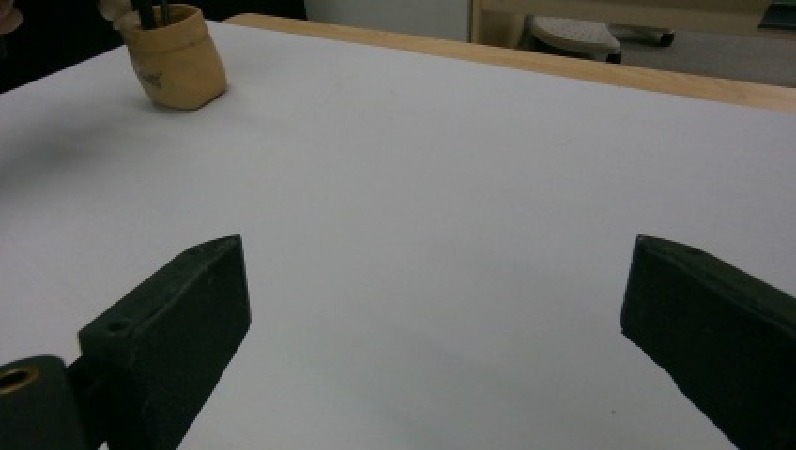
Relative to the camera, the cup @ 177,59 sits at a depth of 37 centimeters.
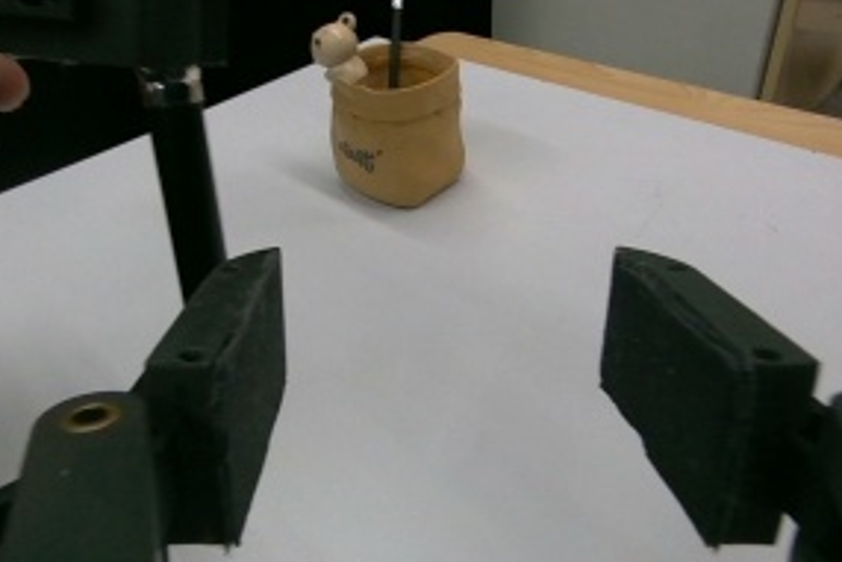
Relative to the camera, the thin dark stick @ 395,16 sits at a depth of 39 centimeters.
